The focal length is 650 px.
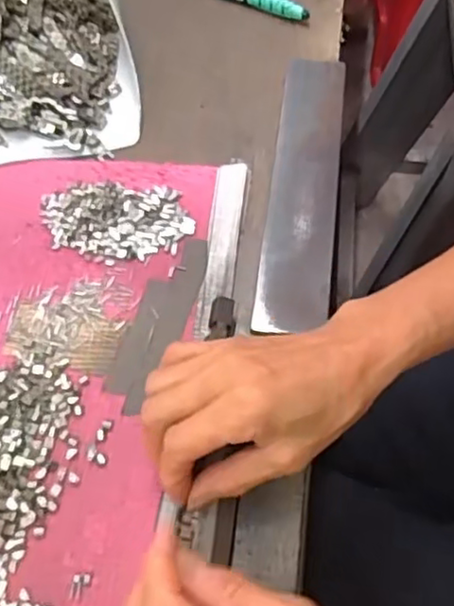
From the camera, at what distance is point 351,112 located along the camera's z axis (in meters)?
1.440

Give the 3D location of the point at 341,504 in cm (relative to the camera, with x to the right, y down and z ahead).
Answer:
(9.4, 15.5, 53.8)

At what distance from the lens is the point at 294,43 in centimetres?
54.6

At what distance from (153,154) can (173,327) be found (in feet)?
0.514

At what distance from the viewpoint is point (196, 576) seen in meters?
0.310

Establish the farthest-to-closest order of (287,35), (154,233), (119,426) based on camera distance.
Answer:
(287,35) → (154,233) → (119,426)

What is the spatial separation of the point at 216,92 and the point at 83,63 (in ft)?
0.359

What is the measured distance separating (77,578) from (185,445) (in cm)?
10.0

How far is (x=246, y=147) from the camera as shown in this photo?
1.636 feet

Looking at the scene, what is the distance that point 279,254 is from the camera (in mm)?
447

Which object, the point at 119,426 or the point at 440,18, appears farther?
the point at 440,18

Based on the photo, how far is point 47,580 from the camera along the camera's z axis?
37.3 cm

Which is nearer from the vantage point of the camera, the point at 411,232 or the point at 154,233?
the point at 154,233

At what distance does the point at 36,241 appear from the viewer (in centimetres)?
46.7

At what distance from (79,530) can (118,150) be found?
0.895ft

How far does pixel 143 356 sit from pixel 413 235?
0.418 meters

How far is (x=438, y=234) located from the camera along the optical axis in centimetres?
71.8

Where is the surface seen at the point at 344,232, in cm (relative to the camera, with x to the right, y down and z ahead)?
(21.9, -13.6, 117.0)

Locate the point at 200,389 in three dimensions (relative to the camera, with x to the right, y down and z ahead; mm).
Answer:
(-11, 41, 336)

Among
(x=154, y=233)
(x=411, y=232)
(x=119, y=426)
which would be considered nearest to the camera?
(x=119, y=426)

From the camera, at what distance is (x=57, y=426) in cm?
40.5

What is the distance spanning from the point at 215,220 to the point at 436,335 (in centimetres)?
17.7

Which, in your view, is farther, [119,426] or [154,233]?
[154,233]
